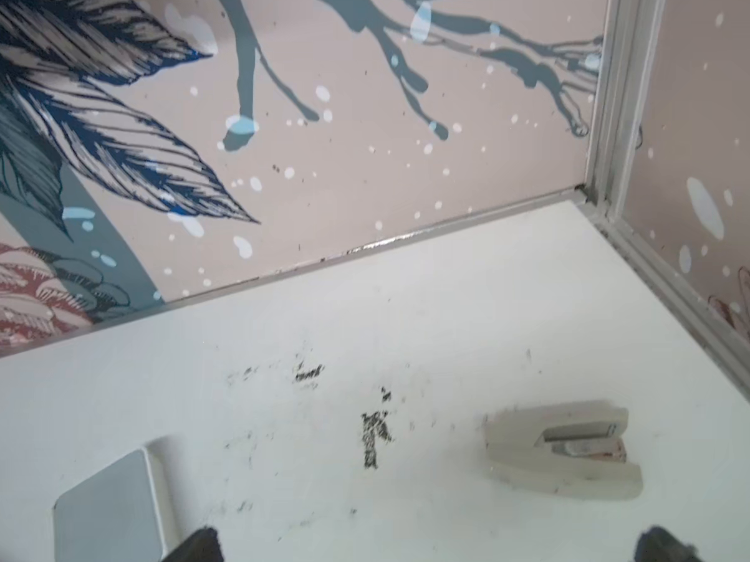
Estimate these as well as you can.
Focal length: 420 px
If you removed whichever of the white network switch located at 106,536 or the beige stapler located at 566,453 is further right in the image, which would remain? the white network switch
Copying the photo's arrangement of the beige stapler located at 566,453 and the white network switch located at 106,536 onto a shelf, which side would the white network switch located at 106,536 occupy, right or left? left
